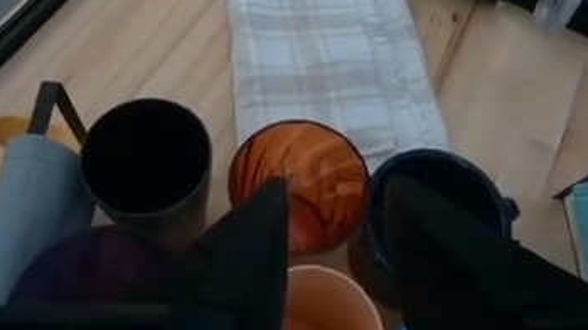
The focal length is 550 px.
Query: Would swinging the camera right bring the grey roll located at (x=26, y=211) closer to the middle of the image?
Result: No.
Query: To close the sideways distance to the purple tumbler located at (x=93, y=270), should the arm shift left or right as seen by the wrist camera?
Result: Left.
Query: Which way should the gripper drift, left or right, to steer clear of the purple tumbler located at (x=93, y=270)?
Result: Right.
